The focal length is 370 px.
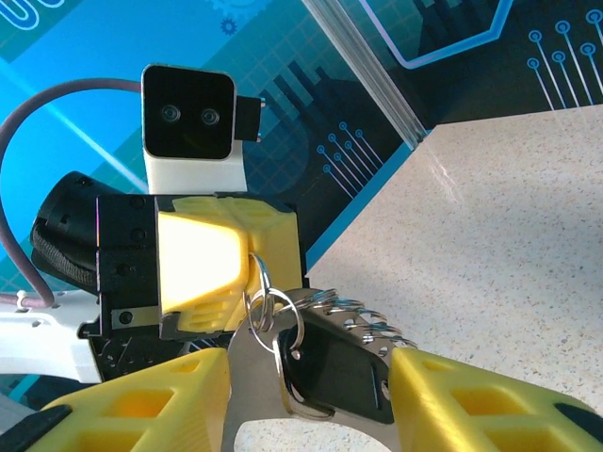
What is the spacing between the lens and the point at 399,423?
0.09m

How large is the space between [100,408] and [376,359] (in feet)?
0.23

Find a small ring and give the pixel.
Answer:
(267,306)

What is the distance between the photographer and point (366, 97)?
81.9 centimetres

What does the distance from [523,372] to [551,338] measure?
42mm

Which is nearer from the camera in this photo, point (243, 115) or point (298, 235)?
point (298, 235)

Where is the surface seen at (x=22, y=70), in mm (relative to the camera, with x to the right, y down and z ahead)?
(-445, -253, 579)

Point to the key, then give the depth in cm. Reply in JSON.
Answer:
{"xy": [334, 371], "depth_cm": 10.2}

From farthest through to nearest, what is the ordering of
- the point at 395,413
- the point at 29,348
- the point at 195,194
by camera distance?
the point at 29,348, the point at 195,194, the point at 395,413

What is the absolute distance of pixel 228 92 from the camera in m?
0.18

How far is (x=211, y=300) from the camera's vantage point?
0.12m

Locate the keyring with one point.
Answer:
(247,396)

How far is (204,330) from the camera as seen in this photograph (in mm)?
144

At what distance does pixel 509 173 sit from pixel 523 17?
212 mm

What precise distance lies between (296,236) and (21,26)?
0.69m

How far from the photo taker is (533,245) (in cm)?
42.6

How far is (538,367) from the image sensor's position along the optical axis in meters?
0.33

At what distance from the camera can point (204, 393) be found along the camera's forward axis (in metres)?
0.07

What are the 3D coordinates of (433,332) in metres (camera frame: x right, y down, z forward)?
(0.156, 0.123, 0.437)

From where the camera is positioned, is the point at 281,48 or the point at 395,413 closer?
the point at 395,413
